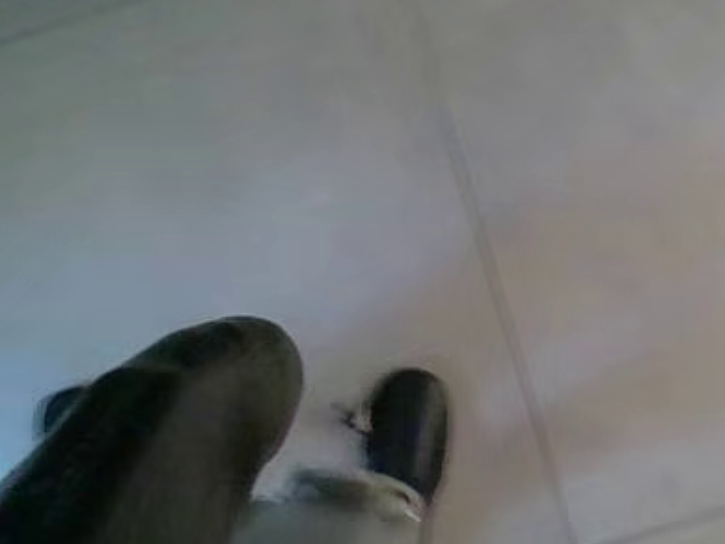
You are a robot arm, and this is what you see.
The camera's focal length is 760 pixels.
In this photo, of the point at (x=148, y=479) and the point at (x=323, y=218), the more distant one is the point at (x=323, y=218).
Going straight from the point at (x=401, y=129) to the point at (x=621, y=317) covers 24.9 cm.
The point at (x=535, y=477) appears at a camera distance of 63.7 cm.
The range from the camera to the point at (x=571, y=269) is 63.6 cm.
